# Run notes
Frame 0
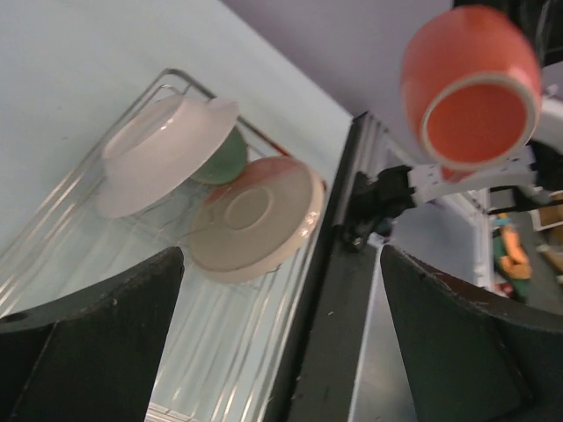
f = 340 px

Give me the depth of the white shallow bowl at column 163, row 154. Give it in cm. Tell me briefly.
36 centimetres from the camera.
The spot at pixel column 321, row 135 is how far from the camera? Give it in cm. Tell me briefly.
Estimated at 80 centimetres.
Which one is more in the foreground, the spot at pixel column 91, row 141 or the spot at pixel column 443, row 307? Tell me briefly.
Looks like the spot at pixel column 443, row 307.
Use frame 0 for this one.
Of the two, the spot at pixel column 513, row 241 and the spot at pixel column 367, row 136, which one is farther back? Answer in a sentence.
The spot at pixel column 513, row 241 is further.
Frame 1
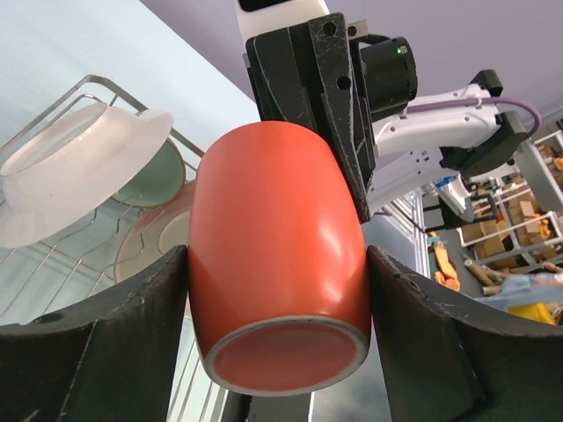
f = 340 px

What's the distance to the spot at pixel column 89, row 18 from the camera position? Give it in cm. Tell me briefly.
Maybe 59 centimetres.
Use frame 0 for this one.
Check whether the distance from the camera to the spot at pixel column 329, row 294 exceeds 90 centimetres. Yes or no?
No.
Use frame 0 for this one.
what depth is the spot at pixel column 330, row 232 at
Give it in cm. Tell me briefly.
Looks like 70 centimetres.
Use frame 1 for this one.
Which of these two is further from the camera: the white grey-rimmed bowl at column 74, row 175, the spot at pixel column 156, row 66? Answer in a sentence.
I'd go with the spot at pixel column 156, row 66.
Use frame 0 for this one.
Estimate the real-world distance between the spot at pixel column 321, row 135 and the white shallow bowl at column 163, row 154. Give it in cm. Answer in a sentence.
It comes to 50 centimetres.
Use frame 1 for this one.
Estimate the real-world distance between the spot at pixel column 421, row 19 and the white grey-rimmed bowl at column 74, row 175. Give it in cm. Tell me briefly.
About 71 centimetres.
